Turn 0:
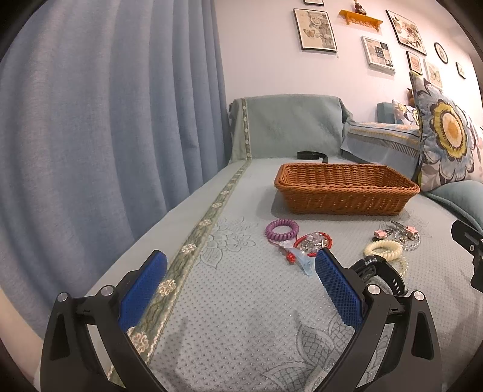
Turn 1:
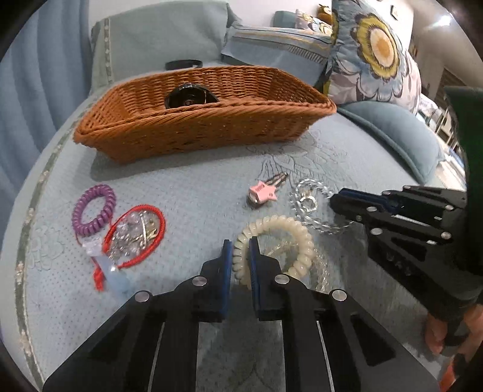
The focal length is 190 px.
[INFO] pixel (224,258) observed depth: 4 inches
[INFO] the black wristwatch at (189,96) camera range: 7 inches
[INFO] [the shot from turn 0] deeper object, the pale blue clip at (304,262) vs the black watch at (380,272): the pale blue clip
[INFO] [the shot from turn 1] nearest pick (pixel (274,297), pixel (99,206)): pixel (274,297)
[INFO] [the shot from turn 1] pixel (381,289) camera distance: 4 inches
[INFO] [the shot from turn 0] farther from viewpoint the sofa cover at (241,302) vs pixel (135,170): pixel (135,170)
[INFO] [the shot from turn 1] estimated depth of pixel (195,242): 5 inches
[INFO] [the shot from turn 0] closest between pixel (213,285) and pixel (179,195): pixel (213,285)
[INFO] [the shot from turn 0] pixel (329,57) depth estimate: 41 inches
